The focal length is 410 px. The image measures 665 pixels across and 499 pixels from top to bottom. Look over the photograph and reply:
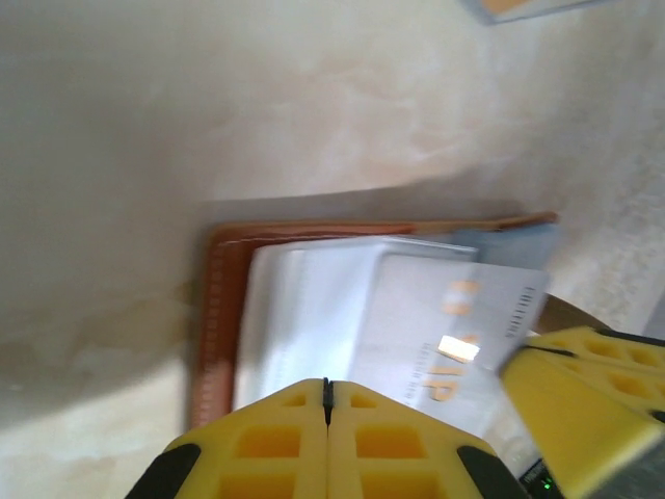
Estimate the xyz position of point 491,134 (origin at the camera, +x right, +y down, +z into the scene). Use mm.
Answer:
(57, -40, 139)

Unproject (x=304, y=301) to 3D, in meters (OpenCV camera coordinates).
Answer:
(-0.005, 0.012, 0.102)

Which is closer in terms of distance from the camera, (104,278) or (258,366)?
(104,278)

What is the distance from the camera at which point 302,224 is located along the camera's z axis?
9.9cm

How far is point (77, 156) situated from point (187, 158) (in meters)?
0.019

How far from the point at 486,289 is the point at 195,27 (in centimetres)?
10.1

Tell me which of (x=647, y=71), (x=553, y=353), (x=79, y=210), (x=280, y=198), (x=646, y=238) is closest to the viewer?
(x=79, y=210)

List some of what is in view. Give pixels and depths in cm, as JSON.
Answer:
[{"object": "holder", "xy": [213, 312], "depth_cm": 9.0}]

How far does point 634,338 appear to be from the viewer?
141 mm

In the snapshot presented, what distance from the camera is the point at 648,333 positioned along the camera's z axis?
21.97 inches

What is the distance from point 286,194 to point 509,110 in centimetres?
9.2

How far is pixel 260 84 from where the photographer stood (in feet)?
0.269

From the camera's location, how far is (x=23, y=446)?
3.16 inches

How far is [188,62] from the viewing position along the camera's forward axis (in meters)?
0.072

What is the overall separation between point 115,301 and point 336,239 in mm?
50

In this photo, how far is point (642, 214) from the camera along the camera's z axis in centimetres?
30.5

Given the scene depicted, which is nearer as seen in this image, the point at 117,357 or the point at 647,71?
the point at 117,357

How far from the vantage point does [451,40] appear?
11.0 cm
